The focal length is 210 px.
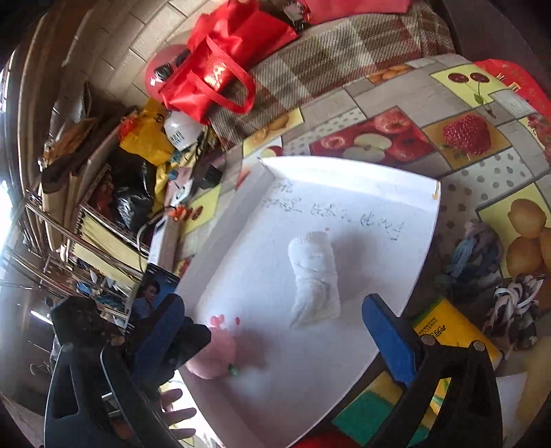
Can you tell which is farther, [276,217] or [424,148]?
[276,217]

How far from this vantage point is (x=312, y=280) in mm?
165

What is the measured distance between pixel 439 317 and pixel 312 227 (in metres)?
0.164

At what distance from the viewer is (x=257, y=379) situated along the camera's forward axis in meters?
0.183

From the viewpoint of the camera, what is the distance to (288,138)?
36.9cm

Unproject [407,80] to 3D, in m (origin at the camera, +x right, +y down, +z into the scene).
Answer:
(0.231, -0.263, 0.238)

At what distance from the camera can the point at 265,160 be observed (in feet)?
0.960

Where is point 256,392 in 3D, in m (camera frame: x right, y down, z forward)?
(-0.017, 0.165, 0.176)

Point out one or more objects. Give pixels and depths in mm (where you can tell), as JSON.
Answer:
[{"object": "rolled white sock", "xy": [313, 276]}, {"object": "shallow white box", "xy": [404, 176], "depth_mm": 150}, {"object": "yellow packet", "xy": [450, 330]}, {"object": "pink fluffy toy", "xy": [215, 358], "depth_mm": 186}]

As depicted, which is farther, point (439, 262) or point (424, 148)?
point (424, 148)

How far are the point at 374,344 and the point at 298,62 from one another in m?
0.550

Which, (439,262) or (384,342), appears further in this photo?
(439,262)

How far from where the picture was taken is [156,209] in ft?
3.106

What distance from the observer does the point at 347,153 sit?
10.18 inches

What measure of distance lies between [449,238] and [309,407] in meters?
0.193

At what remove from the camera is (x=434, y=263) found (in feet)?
0.455

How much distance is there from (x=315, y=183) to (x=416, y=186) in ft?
0.449

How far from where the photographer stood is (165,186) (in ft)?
2.785
